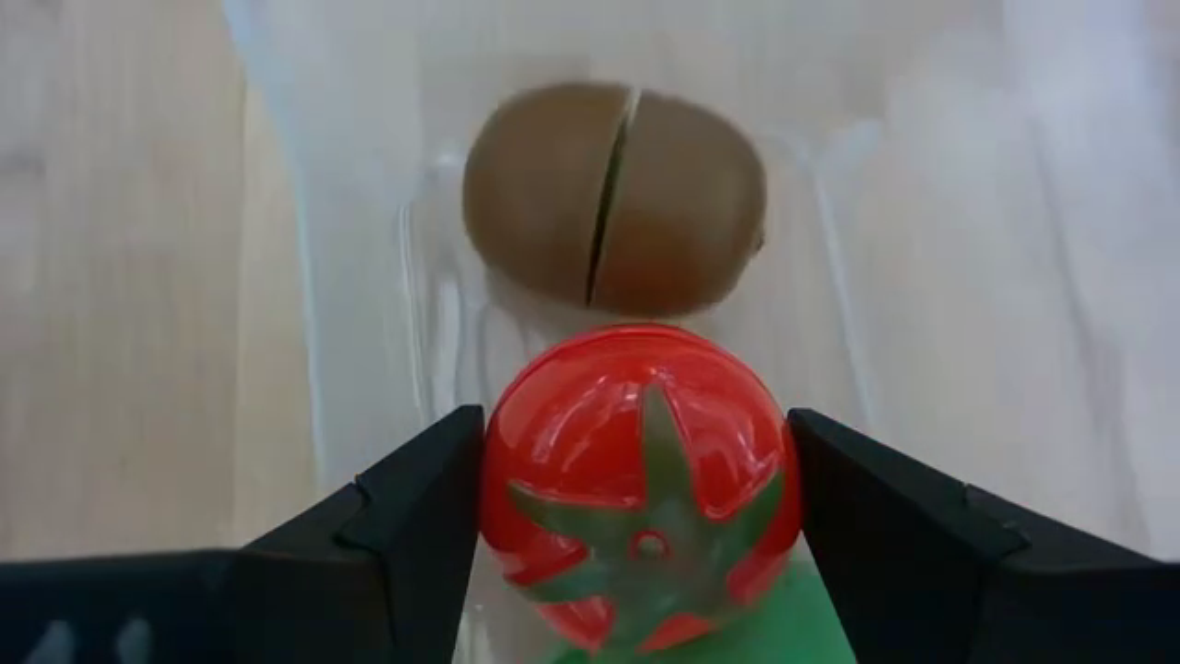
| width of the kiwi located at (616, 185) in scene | 4.4 cm |
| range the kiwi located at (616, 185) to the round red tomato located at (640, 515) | 6.3 cm |
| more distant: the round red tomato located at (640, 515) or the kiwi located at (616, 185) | the kiwi |
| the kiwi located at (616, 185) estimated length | 6.3 cm |
